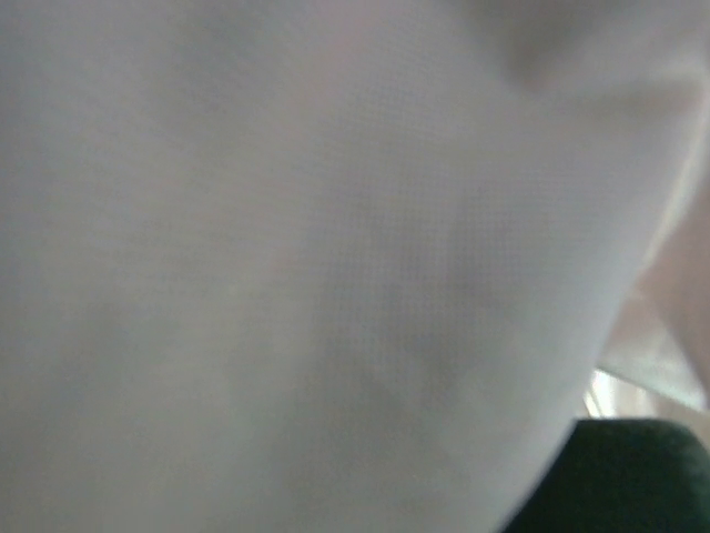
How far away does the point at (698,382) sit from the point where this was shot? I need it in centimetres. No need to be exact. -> Looks like 15 centimetres.
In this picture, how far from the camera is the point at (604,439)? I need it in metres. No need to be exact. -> Close to 0.03 metres.
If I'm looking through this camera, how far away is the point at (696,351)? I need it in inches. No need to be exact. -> Around 6 inches.
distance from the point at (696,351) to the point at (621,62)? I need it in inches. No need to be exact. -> My estimate is 4 inches.
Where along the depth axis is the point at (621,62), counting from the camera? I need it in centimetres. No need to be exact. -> Approximately 13 centimetres.
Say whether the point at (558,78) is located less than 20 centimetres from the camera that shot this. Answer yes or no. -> Yes
